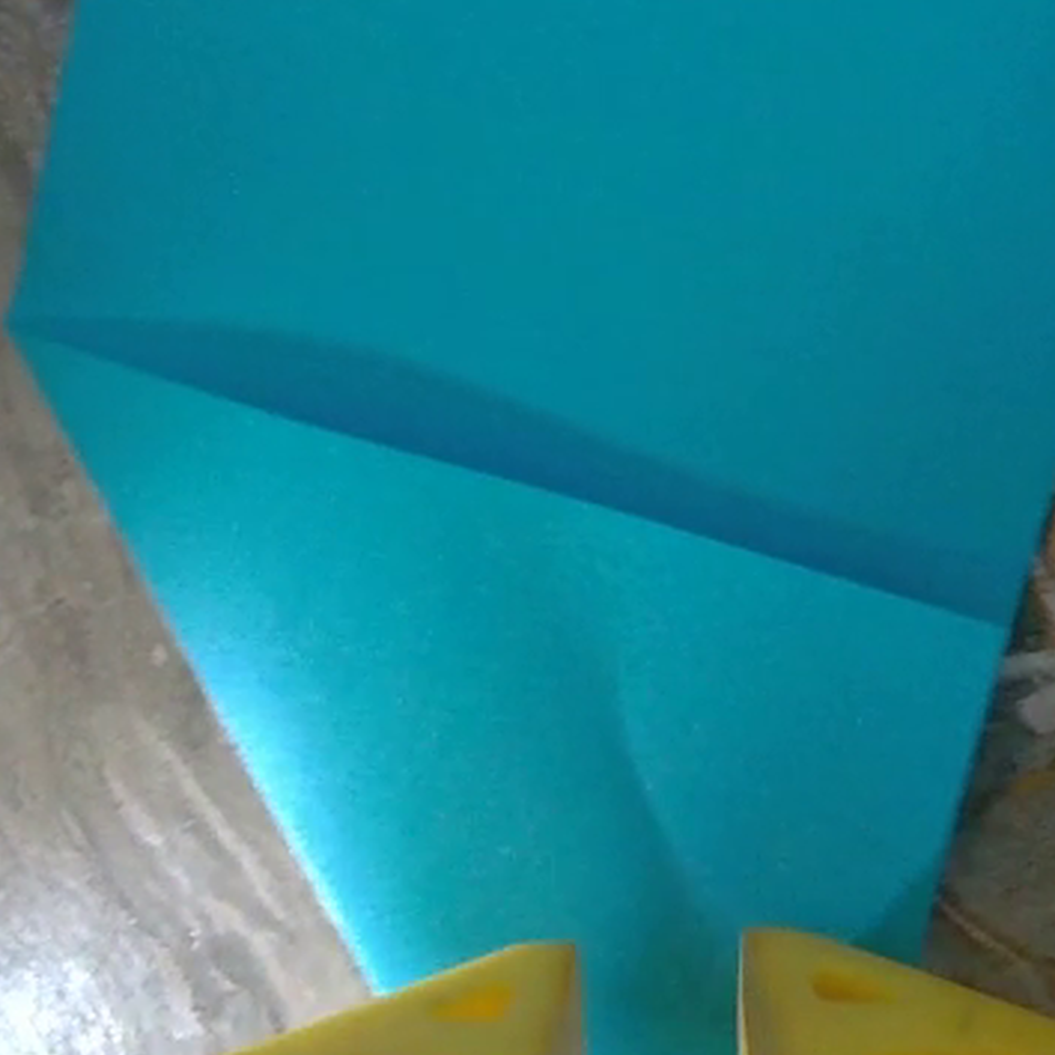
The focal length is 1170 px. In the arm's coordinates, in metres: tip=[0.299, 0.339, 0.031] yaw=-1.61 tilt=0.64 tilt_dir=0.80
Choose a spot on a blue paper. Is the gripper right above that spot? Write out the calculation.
Blue paper: at (576, 251)
Going straight down, the gripper lands at: (713, 955)
Error right in the image ≈ -0.010 m
Error up in the image ≈ 0.062 m
Image right, in the arm's axes = (cos(yaw), sin(yaw)) = (cos(-1.61), sin(-1.61)) = (-0.039, -0.999)
Image up, in the arm's axes = (-sin(yaw), cos(yaw)) = (0.999, -0.039)
Move = error right × image right + error up × image up = -0.010 × (-0.039, -0.999) + 0.062 × (0.999, -0.039) = (0.062, 0.008) m
New position = tip + move = (0.299, 0.339) + (0.062, 0.008) = (0.361, 0.347) m
Length of the move = √(0.062² + 0.008²) = 0.063 m
Lined up (within 0.02 m)? 0.063 ≥ 0.02, so no
